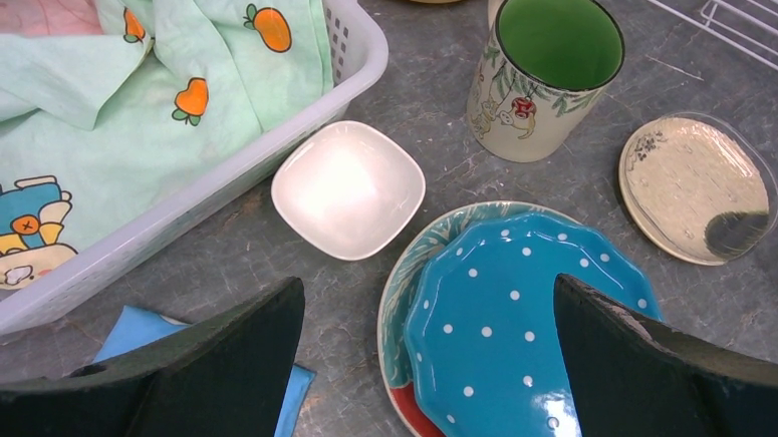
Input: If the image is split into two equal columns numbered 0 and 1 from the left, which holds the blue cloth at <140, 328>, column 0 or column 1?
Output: column 0
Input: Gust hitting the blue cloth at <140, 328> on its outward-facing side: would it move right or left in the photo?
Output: right
